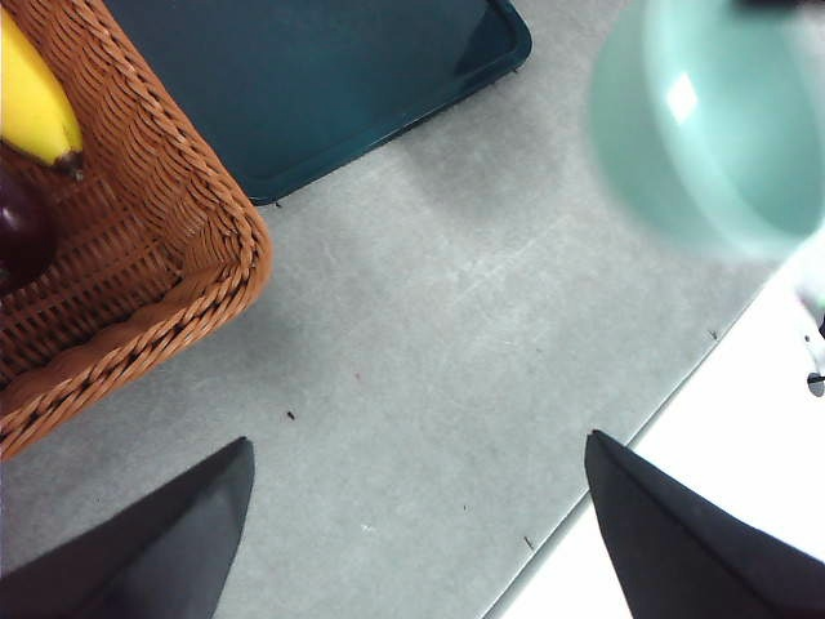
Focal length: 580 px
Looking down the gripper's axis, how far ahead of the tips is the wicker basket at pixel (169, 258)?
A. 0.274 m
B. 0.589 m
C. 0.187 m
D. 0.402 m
C
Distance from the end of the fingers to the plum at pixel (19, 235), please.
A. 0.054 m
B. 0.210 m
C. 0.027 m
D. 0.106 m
B
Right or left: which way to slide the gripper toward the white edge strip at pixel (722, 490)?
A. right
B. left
A
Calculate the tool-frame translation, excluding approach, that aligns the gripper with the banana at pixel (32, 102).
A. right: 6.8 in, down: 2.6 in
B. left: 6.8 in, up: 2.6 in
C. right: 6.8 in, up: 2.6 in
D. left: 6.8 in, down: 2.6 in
B
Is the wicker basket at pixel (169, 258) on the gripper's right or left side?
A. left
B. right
A
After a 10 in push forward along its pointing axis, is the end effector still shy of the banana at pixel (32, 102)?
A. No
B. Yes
A
